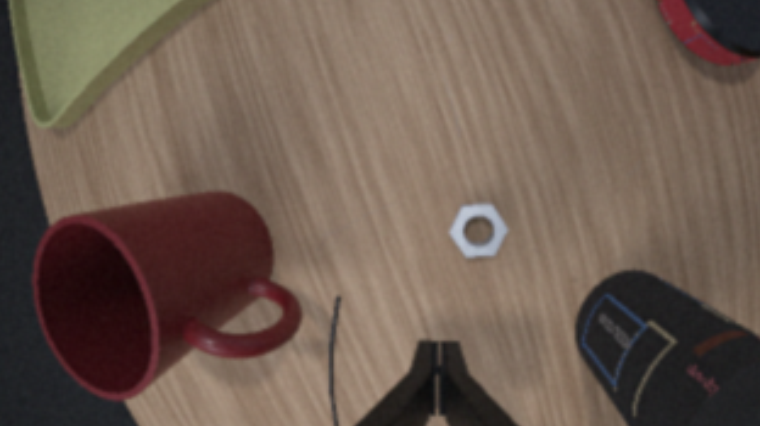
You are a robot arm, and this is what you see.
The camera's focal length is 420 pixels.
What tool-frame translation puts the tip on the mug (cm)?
Left by 9.6 centimeters; up by 3.9 centimeters; back by 2.0 centimeters.
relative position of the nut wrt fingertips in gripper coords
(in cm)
Right by 2.4 centimeters; up by 3.6 centimeters; forward by 6.1 centimeters.
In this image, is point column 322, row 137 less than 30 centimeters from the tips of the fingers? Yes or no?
Yes.
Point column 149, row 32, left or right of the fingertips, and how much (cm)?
Left by 17.3 centimeters.
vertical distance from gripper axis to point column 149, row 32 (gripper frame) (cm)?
Up by 17.1 centimeters.
